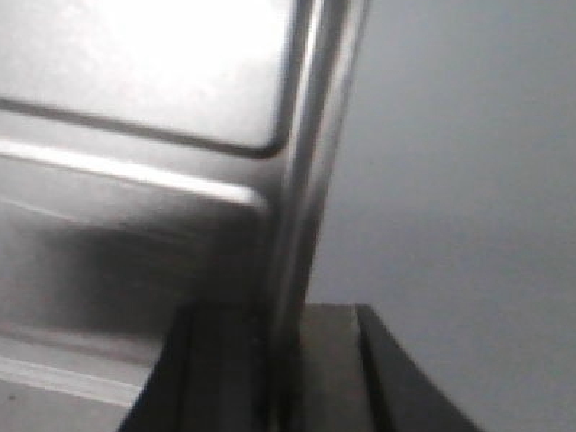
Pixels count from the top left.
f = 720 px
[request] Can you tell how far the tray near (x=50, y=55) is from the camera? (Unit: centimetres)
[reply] About 11.2 cm from the camera.
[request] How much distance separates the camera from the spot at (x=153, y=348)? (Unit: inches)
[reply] Looks like 5.0 in.
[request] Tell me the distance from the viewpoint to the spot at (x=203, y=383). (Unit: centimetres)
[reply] About 9.2 cm from the camera.
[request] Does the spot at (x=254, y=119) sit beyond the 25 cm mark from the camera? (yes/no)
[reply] No.
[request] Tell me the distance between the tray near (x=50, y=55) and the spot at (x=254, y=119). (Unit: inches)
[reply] approx 1.3 in
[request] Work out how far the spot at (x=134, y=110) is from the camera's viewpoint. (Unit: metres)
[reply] The depth is 0.114 m.
